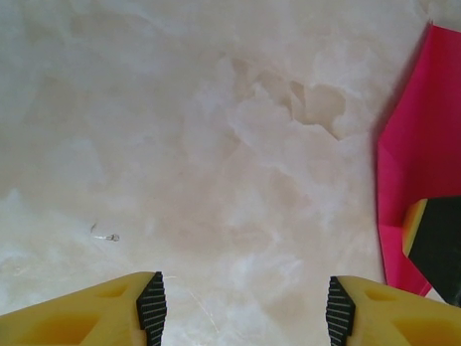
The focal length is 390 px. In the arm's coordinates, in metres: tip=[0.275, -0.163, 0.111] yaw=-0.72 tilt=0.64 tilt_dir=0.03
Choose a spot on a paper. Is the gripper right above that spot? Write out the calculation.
Paper: pixel (454, 114)
Spot straight below the gripper: (143, 218)
Offset right in the image ≈ 0.181 m
Offset up in the image ≈ 0.051 m
Image right, in the arm's axes = (cos(yaw), sin(yaw)) = (cos(-0.72), sin(-0.72)) = (0.752, -0.659)
Image up, in the arm's axes = (-sin(yaw), cos(yaw)) = (0.659, 0.752)
Move = offset right · image right + offset up · image up = 0.181 · (0.752, -0.659) + 0.051 · (0.659, 0.752) = (0.170, -0.081) m
Target = tip + move = (0.275, -0.163) + (0.170, -0.081) = (0.445, -0.244) m
Length of the move = √(0.170² + (-0.081)²) = 0.188 m
Lined up (within 0.02 m)? 0.188 ≥ 0.02, so no
